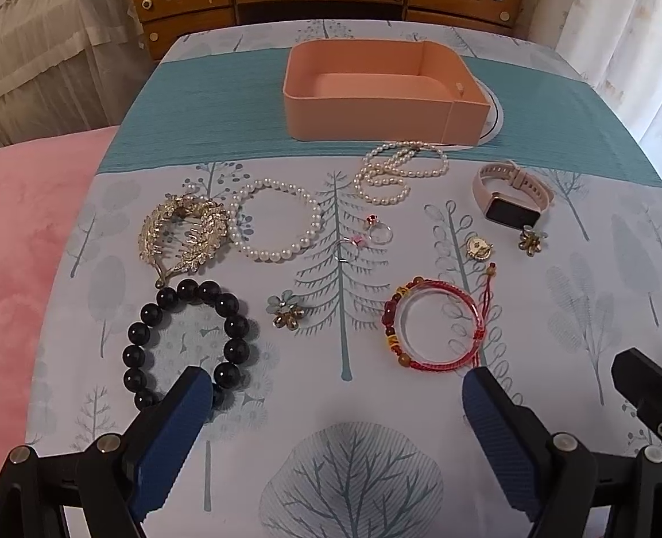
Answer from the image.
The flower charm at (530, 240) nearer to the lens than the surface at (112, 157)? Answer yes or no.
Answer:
yes
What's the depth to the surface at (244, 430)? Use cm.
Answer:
About 18.2 cm.
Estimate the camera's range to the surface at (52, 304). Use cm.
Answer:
I'd estimate 21.9 cm.
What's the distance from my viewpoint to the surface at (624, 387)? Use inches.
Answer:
3.7 in or so.
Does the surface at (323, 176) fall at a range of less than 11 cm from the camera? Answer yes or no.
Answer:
no
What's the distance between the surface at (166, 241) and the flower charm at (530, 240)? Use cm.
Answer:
Close to 27.5 cm.
